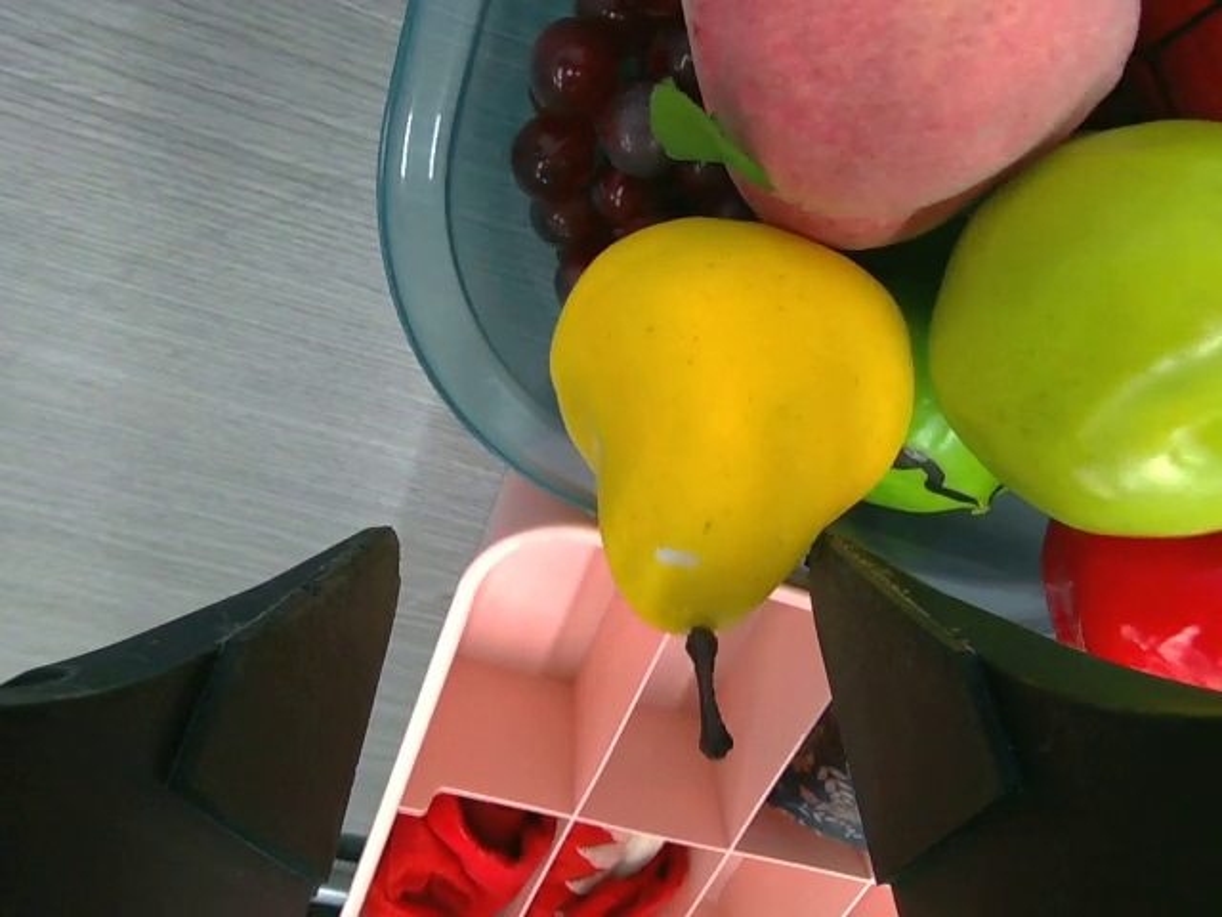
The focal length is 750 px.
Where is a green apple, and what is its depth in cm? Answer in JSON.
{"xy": [1075, 333], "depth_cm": 11.7}
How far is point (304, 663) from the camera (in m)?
0.104
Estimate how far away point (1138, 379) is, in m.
0.114
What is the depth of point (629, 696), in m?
0.238
